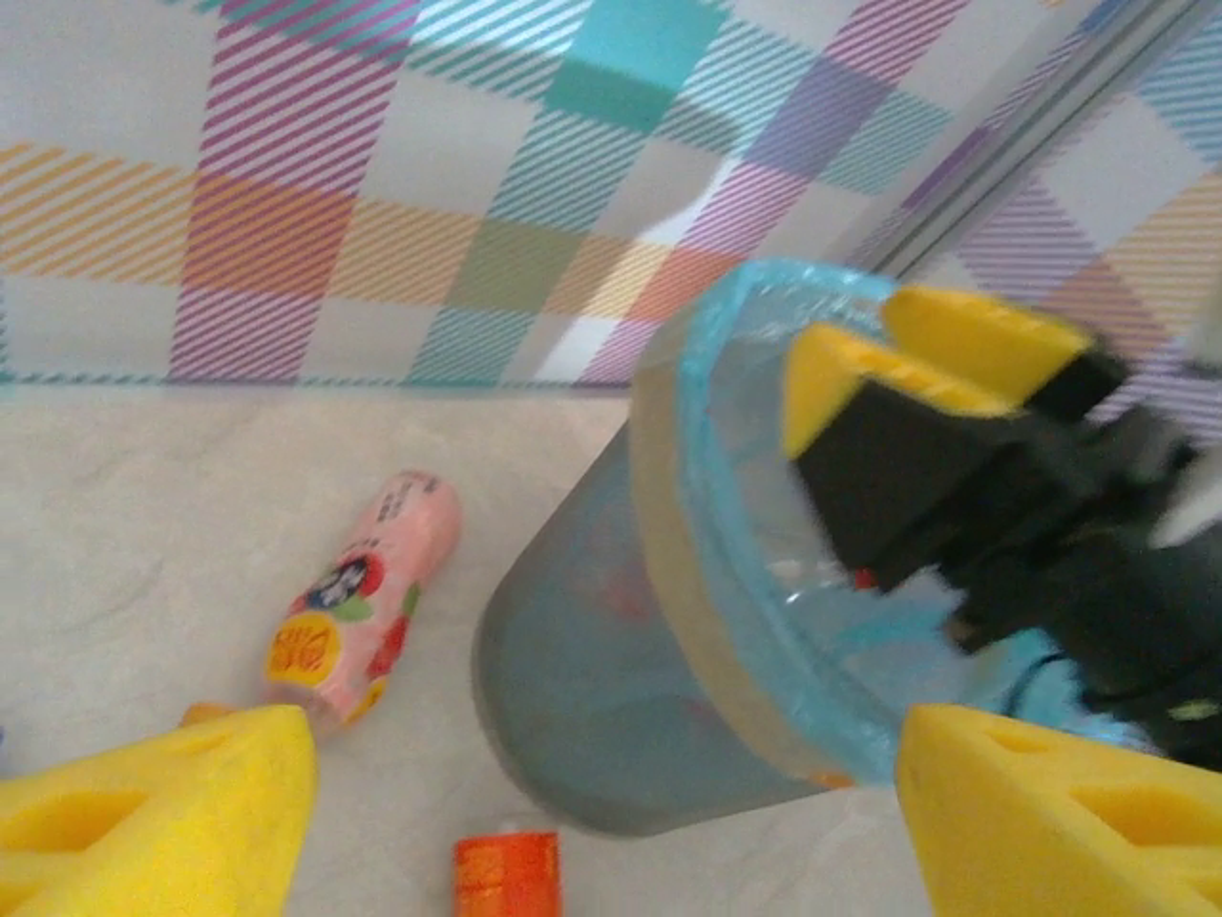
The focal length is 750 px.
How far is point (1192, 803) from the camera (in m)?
0.067
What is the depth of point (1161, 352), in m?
0.578
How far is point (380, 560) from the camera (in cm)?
45.0
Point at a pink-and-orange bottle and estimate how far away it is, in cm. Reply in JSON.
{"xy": [333, 654], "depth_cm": 39.7}
